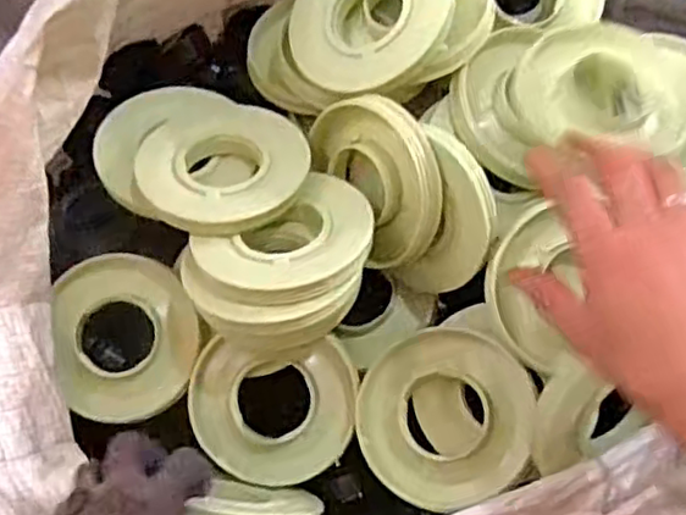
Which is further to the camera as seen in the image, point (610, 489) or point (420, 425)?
point (420, 425)

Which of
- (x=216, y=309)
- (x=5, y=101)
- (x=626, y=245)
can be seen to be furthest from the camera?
(x=216, y=309)

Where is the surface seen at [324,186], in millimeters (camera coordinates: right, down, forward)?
(-15, -54, 590)

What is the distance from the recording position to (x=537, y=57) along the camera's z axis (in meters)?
0.598

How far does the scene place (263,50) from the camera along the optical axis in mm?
662

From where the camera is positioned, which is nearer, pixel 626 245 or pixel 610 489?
pixel 626 245

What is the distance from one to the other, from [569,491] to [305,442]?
0.645 ft

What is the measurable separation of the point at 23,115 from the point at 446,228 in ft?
0.993

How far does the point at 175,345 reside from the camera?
0.609 m

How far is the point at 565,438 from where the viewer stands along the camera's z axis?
0.516m

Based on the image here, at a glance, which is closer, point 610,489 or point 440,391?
point 610,489

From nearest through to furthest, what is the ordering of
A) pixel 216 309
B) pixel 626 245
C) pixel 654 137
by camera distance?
pixel 626 245 → pixel 216 309 → pixel 654 137

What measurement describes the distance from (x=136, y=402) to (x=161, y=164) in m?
0.185

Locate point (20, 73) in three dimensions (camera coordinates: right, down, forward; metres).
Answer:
(-0.206, -0.117, 0.488)

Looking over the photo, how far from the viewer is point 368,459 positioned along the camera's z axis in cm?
57.0

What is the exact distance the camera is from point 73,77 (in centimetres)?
57.4

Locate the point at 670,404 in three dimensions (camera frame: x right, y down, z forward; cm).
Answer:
(15.5, 7.0, 37.5)

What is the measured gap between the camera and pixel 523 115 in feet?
1.960

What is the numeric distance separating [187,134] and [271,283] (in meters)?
0.156

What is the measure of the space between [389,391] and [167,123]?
0.894 feet

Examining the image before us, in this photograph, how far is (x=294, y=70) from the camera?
0.633m

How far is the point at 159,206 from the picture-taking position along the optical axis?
1.852ft

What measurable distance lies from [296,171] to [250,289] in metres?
0.108
